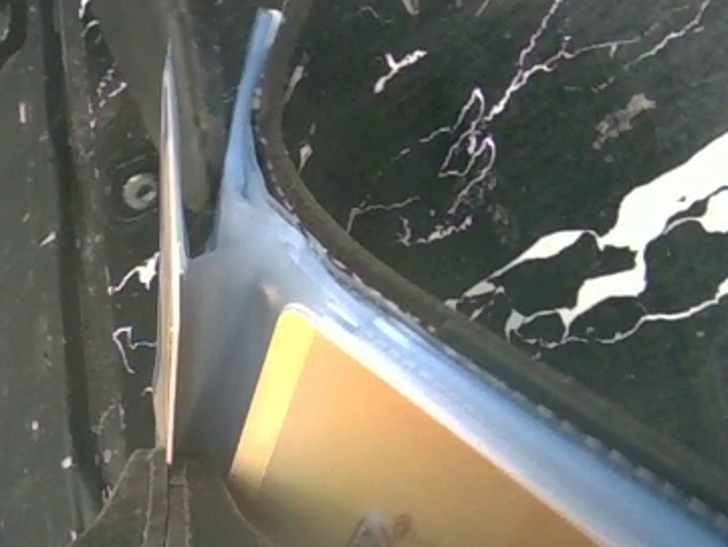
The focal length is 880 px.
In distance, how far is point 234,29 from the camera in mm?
287

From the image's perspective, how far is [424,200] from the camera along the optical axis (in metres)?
0.220

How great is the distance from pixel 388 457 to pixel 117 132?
0.244 m

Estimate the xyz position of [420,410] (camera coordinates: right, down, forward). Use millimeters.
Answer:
(7, 17, 110)

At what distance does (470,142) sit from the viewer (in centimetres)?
21.5

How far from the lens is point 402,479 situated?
0.365 ft

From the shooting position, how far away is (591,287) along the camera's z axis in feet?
0.617

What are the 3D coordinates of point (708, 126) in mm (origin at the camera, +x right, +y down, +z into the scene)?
(62, -27, 182)

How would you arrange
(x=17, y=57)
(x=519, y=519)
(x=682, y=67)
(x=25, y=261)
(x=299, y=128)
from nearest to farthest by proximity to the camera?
(x=519, y=519) → (x=682, y=67) → (x=299, y=128) → (x=25, y=261) → (x=17, y=57)

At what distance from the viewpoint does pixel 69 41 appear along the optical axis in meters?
0.364

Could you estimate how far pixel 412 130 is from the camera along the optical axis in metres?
0.228

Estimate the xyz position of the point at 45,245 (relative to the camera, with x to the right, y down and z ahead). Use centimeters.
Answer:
(-13.1, -1.2, 34.5)

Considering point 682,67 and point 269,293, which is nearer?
point 269,293

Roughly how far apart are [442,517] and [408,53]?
0.496 feet

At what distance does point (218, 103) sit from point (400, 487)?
0.271 feet

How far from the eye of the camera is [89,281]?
1.037ft

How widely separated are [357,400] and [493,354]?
17 millimetres

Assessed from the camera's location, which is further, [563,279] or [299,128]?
[299,128]

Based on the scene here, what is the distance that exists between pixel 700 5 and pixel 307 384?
121mm

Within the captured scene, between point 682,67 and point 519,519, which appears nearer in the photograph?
point 519,519

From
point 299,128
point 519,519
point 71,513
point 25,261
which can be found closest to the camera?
point 519,519

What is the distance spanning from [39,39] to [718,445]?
1.089ft

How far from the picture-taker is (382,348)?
0.111 metres
